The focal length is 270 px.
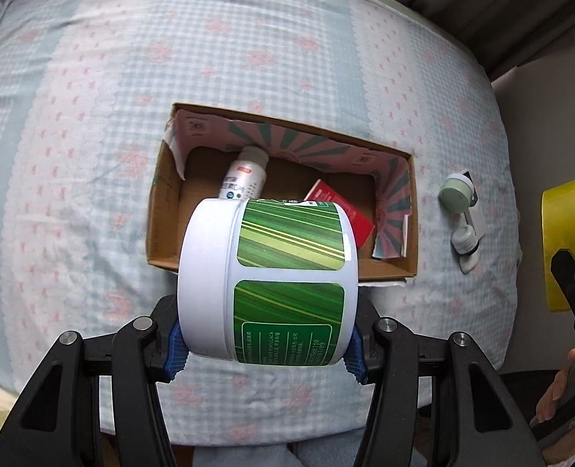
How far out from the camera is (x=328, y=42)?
1.348ft

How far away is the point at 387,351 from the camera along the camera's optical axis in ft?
0.243

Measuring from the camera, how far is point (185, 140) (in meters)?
0.304

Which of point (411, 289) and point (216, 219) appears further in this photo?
point (411, 289)

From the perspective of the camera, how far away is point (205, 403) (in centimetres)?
33.1

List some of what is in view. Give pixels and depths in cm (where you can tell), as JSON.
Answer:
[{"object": "green striped label", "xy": [289, 247], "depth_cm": 8.4}, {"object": "open cardboard box", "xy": [163, 218], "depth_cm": 26.5}, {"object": "small dark jar", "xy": [465, 239], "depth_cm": 43.3}, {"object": "pale green jar", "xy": [456, 192], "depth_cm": 41.4}, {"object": "red carton", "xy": [352, 218]}, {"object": "white bottle", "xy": [242, 179], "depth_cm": 31.5}]

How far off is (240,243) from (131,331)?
0.048m

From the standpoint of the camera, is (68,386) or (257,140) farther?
(257,140)

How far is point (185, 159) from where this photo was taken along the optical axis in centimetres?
32.4

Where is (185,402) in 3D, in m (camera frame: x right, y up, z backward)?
(-0.149, -0.264, -0.323)

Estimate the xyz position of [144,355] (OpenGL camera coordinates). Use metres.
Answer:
(-0.044, -0.039, -0.068)

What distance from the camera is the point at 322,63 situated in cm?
40.2

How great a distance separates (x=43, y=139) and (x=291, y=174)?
417 millimetres

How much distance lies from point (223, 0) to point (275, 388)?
71.7 cm

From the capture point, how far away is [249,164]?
32.2 centimetres

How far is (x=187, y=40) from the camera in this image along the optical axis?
342 millimetres

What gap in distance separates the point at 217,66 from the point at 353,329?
425 mm

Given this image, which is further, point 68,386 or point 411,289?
point 411,289
